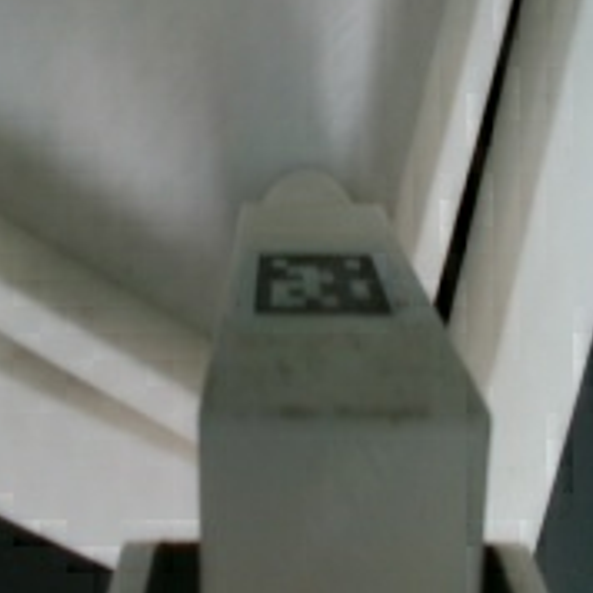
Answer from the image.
Out of the point at x=428, y=24 and the point at x=588, y=498, which one is the farther away?
Answer:
Of the point at x=428, y=24 and the point at x=588, y=498, the more remote from the camera is the point at x=588, y=498.
distance from camera to the point at x=44, y=358?
Answer:
The estimated depth of the point at x=44, y=358 from the camera is 117 millimeters.
How much distance separates the camera from the point at x=174, y=71?
Answer:
Relative to the camera, the point at x=174, y=71 sits at a depth of 134 millimeters.
In this picture, how far from the camera is the point at x=178, y=91?
Answer:
In camera coordinates, the point at x=178, y=91 has a depth of 135 millimeters.
Estimate the distance between the camera and the point at x=241, y=198.
Answer:
Measured from the camera, the point at x=241, y=198 is 140 millimeters away.
